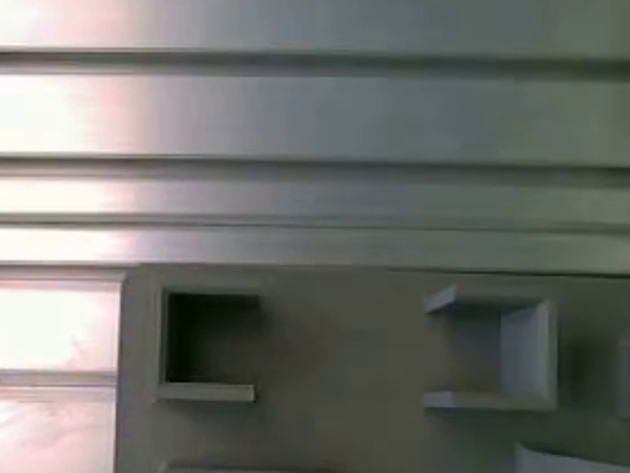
**Question:** How much distance separates the camera from the point at (395, 422)? I need it in mm.
**Answer:** approximately 317 mm

**Question:** Give the depth of the grey fixture plate seen at (433, 469) relative to the camera. I need it in mm.
**Answer:** approximately 316 mm

**Question:** Work out how far the point at (286, 118) is from the camera's viewpoint. I need it in mm.
**Answer:** approximately 338 mm

**Question:** the depth at the point at (520, 55)? I need it in mm.
**Answer:** approximately 351 mm

**Question:** How far does the point at (37, 57) lie from the point of view of this shot? I need it in mm.
**Answer:** approximately 334 mm

**Question:** the depth at the point at (477, 367)? I need it in mm.
**Answer:** approximately 323 mm

